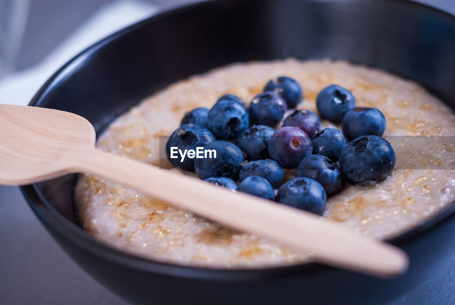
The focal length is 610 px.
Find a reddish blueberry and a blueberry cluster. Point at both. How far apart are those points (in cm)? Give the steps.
Reddish blueberry: at (289, 146), depth ≈ 18.1 cm
Blueberry cluster: at (286, 145), depth ≈ 18.1 cm
Offset in the image plane ≈ 0.1 cm
Depth offset = 18.1 - 18.1 = 0.0 cm
Total distance = sqrt(offset in the image plane^2 + depth offset^2) = sqrt(0.1^2 + 0.0^2) = 0.1 cm
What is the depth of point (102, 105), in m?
0.225
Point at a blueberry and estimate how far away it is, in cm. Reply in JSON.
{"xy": [367, 160], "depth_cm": 17.2}
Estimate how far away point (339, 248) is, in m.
0.133
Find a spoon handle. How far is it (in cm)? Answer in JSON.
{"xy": [250, 214], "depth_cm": 14.2}
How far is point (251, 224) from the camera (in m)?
0.141
